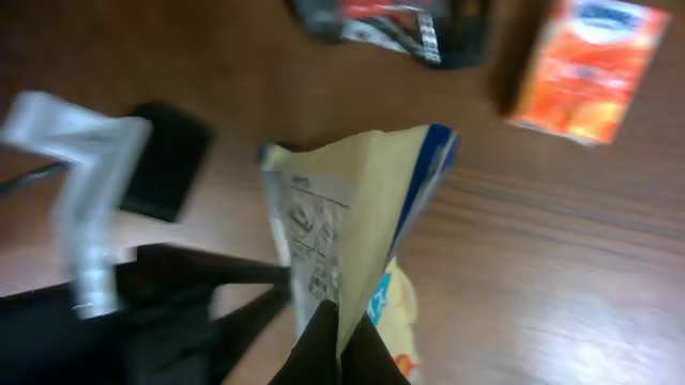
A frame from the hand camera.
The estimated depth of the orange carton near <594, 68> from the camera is 19cm.
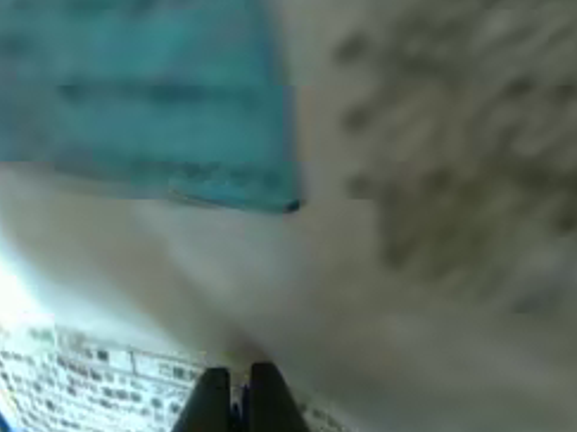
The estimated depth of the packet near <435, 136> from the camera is 8cm.
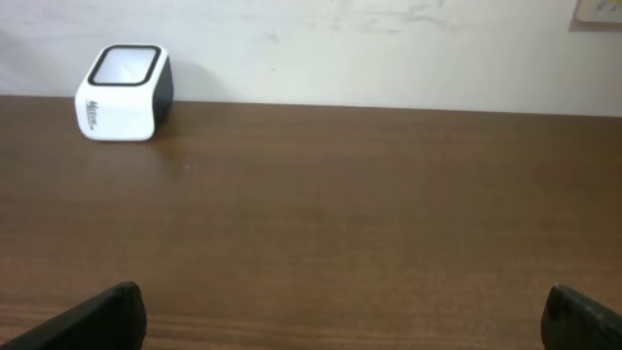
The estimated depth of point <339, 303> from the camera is 31cm.
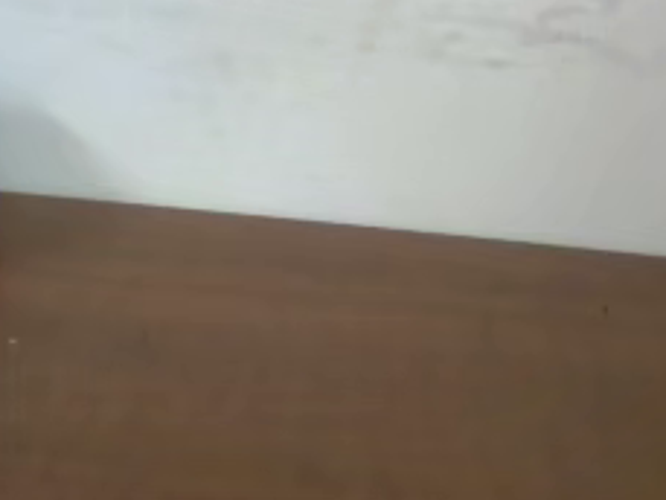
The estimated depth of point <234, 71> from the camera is 60cm.
